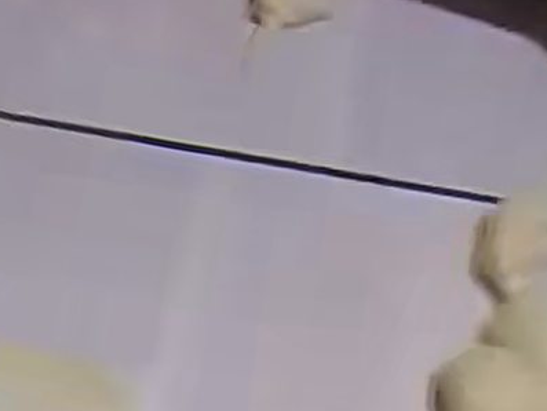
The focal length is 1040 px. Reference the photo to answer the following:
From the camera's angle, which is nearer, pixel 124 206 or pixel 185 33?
pixel 124 206

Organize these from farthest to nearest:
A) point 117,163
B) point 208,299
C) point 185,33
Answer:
point 185,33 > point 208,299 > point 117,163

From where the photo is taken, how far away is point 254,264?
1.945ft

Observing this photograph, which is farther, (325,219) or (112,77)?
(112,77)

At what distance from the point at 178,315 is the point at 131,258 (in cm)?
4.8

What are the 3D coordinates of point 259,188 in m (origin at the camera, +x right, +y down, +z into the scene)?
(-0.008, -0.009, 0.561)

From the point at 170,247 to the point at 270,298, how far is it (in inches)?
2.62

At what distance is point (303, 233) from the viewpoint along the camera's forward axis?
573 millimetres

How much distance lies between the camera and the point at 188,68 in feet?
2.41

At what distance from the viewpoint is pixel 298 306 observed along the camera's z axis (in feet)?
2.00

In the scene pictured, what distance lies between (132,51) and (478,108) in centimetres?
24.6

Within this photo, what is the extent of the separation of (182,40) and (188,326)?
206mm

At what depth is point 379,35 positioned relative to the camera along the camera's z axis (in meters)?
0.70

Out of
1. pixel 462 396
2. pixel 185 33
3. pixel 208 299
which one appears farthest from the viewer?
pixel 185 33

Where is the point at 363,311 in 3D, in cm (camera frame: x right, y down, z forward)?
(5.1, 6.0, 60.6)

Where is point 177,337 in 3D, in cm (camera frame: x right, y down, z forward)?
(-5.8, 8.0, 63.0)

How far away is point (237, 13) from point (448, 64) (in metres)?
0.15

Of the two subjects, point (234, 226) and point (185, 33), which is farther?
point (185, 33)

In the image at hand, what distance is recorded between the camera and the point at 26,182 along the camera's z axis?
22.48 inches

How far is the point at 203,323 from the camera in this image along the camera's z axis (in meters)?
0.62

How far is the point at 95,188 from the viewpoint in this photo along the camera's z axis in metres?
0.57

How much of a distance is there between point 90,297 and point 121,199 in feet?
0.26

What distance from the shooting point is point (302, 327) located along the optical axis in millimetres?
620
